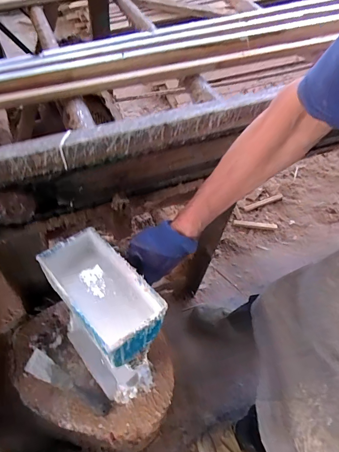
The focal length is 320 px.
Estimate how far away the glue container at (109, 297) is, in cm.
47.2
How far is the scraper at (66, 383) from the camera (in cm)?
62.7
